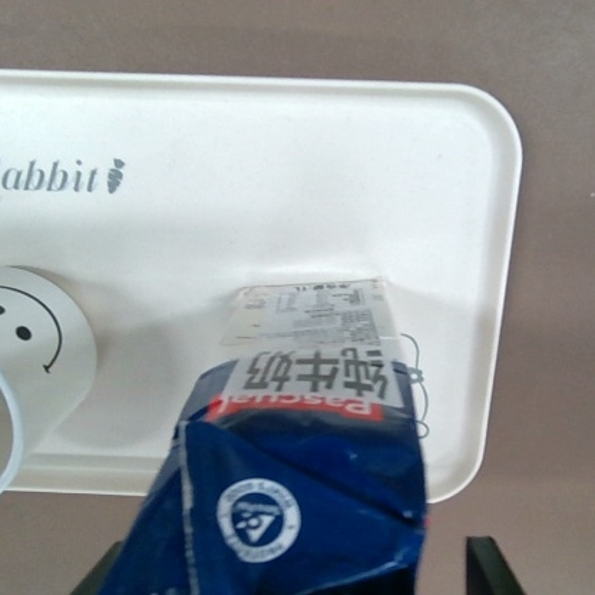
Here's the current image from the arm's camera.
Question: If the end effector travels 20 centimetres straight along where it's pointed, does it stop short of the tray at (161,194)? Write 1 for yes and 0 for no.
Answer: 0

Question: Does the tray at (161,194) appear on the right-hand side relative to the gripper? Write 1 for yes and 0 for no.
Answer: 0

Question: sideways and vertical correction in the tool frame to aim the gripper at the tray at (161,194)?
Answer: left 7.7 centimetres, up 12.1 centimetres

